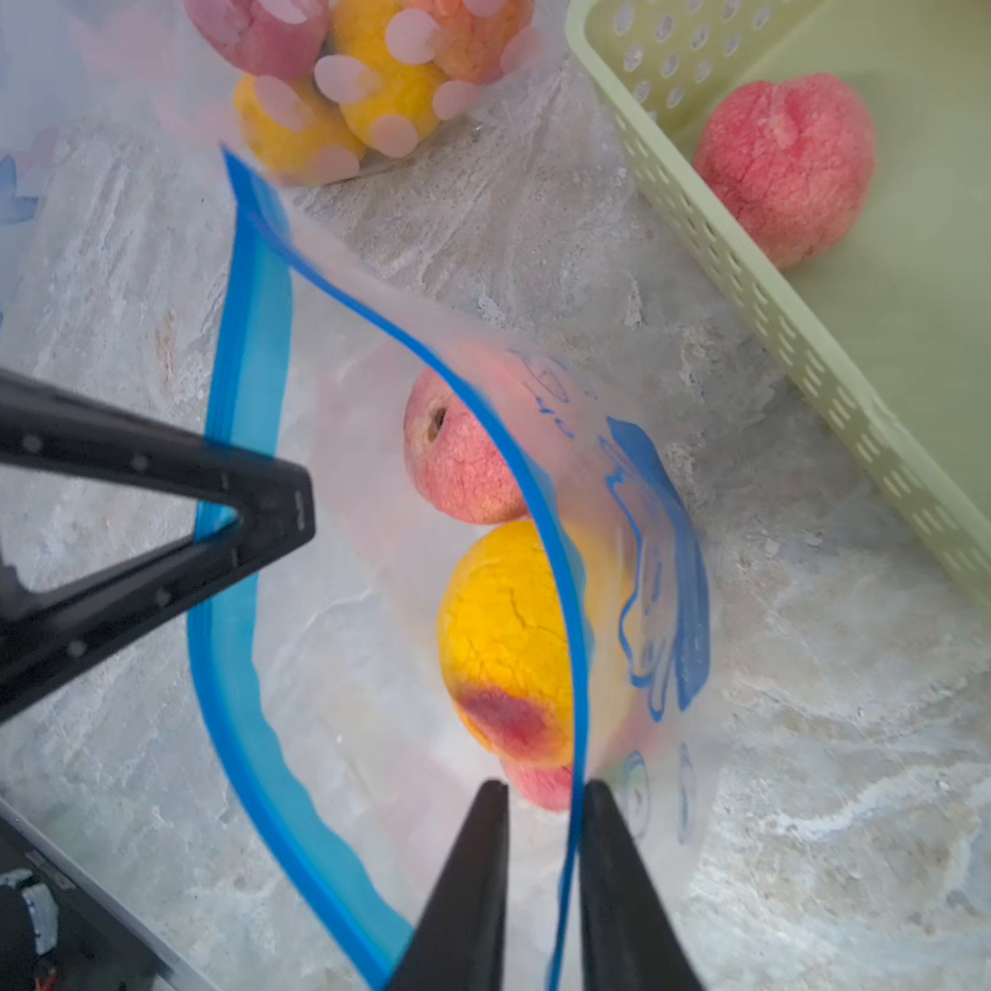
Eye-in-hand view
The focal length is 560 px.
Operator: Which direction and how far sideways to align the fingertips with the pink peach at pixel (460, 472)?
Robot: Left 31 mm
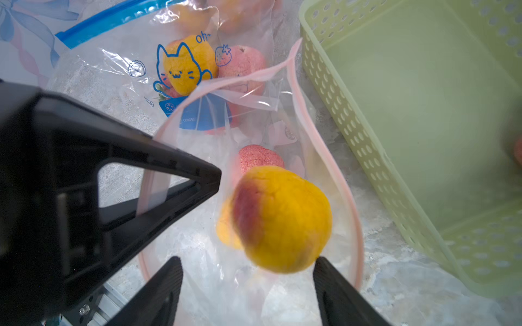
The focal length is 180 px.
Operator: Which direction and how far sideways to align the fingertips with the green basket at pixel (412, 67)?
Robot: Right 222 mm
